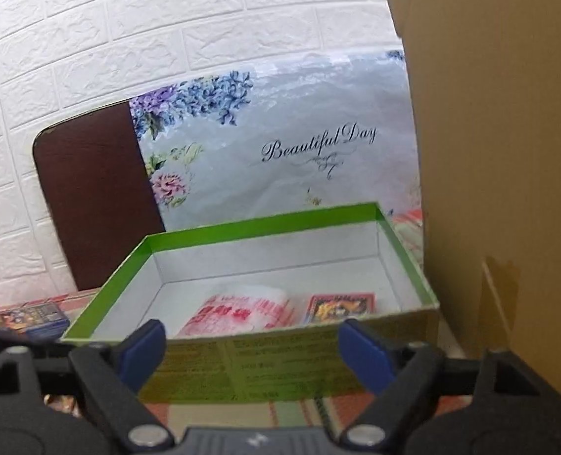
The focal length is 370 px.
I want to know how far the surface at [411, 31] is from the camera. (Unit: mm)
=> Maybe 231 mm.
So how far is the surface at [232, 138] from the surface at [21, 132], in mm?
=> About 315 mm.
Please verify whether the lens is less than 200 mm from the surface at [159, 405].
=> No.
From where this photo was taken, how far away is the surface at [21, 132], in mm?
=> Around 425 mm.
